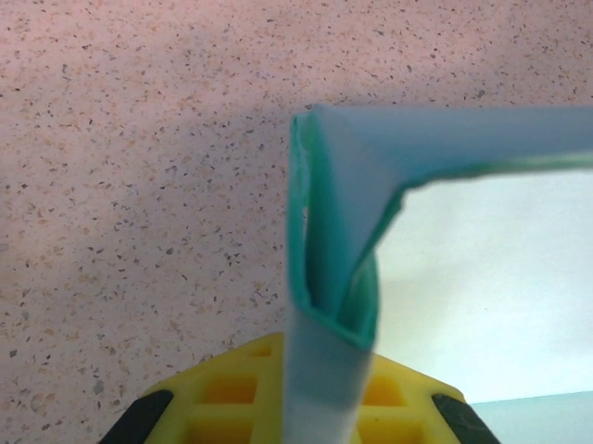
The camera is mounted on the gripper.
1. Could you estimate how far the surface at (541, 73) is from the camera, in cm?
23.2 cm
2. Could you estimate how far the surface at (66, 267) is from the camera, in cm?
16.3 cm
3. Could you estimate how far the surface at (161, 149) is from the camera, in cm?
18.9 cm
4. Could you estimate how far the surface at (111, 351) is from the camera, in cm?
15.3 cm
5. Could you estimate how far the surface at (82, 320) is from the camera, in cm?
15.6 cm
6. Could you estimate how far the surface at (51, 238) is from the camera, in cm?
16.7 cm
